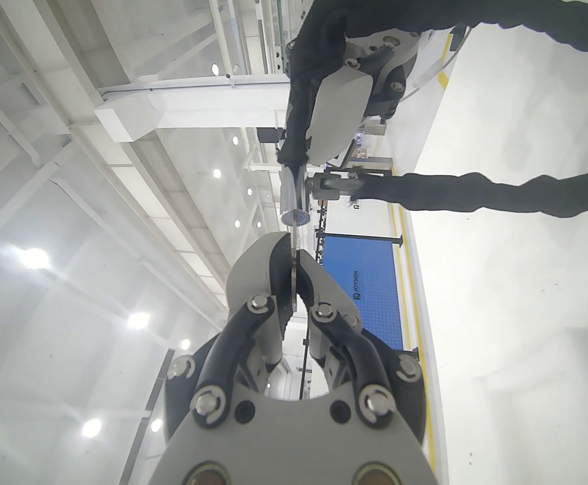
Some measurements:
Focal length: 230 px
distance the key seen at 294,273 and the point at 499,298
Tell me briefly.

roughly 1.2 feet

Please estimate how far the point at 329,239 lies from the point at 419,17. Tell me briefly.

10.0 feet or so.

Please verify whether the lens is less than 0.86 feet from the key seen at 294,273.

yes

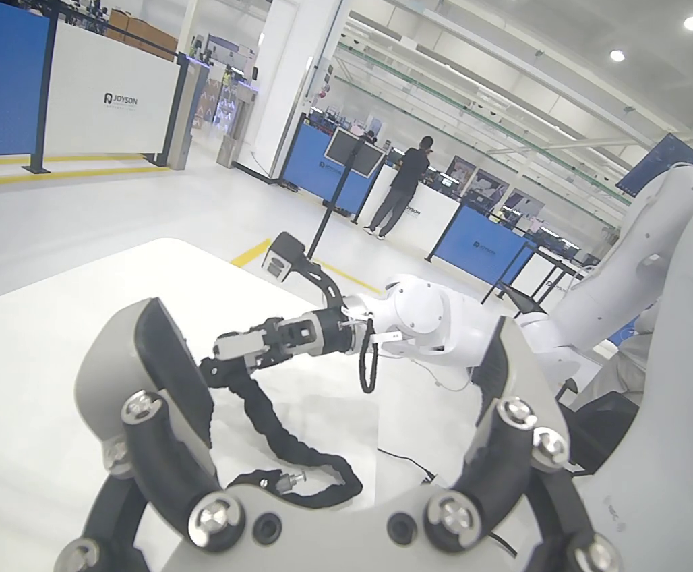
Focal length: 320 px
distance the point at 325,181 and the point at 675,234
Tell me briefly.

roughly 14.5 feet

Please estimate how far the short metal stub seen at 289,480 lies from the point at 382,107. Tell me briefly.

21.1 feet or so.

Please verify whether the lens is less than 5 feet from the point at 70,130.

no

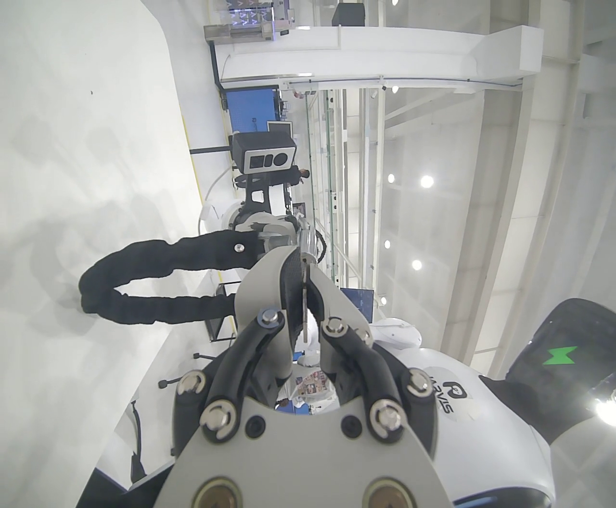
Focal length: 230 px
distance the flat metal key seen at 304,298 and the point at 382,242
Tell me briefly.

roughly 20.8 feet

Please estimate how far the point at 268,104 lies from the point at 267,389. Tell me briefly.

15.4 feet or so.

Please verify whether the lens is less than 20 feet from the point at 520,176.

yes

